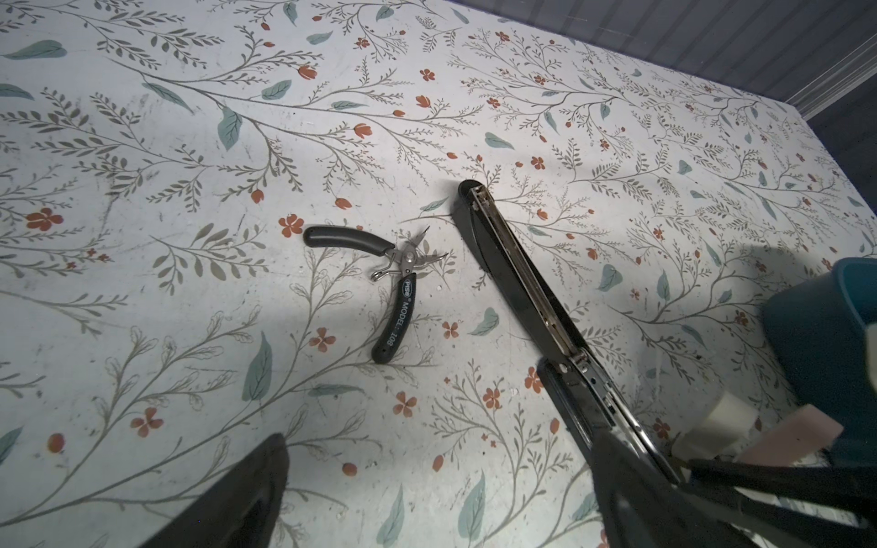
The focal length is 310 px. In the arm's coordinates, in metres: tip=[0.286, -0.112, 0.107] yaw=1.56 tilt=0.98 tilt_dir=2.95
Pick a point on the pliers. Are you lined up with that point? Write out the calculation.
Pliers: at (403, 284)
Spot straight below the gripper: (394, 450)
Offset right in the picture ≈ -0.001 m
Offset up in the picture ≈ 0.091 m
Picture right, in the arm's axes = (cos(yaw), sin(yaw)) = (cos(1.56), sin(1.56)) = (0.011, 1.000)
Picture up, in the arm's axes = (-sin(yaw), cos(yaw)) = (-1.000, 0.011)
Move = offset right × picture right + offset up × picture up = -0.001 × (0.011, 1.000) + 0.091 × (-1.000, 0.011) = (-0.091, 0.000) m
Goal = tip + move = (0.286, -0.112) + (-0.091, 0.000) = (0.195, -0.112) m
Length of the move = √((-0.091)² + 0.000²) = 0.091 m
Lined up (within 0.02 m)? 0.091 ≥ 0.02, so no
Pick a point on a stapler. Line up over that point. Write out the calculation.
Stapler: at (513, 275)
Spot straight below the gripper: (394, 450)
Offset right in the picture ≈ 0.075 m
Offset up in the picture ≈ 0.102 m
Picture right, in the arm's axes = (cos(yaw), sin(yaw)) = (cos(1.56), sin(1.56)) = (0.011, 1.000)
Picture up, in the arm's axes = (-sin(yaw), cos(yaw)) = (-1.000, 0.011)
Move = offset right × picture right + offset up × picture up = 0.075 × (0.011, 1.000) + 0.102 × (-1.000, 0.011) = (-0.101, 0.076) m
Goal = tip + move = (0.286, -0.112) + (-0.101, 0.076) = (0.185, -0.036) m
Length of the move = √((-0.101)² + 0.076²) = 0.126 m
Lined up already (within 0.02 m)? 0.126 ≥ 0.02, so no
